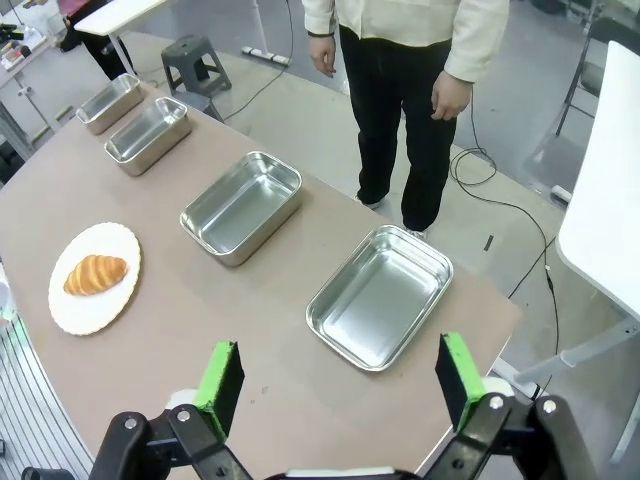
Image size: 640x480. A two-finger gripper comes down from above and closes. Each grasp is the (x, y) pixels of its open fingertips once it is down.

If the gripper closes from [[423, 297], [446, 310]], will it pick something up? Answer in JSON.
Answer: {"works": true}

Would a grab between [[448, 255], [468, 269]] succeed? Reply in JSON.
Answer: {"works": false, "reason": "misses"}

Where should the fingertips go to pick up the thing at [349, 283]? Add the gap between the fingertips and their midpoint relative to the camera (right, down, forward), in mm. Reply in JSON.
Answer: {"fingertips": [[424, 299], [441, 312]], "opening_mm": 30, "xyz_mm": [150, 79, 463]}

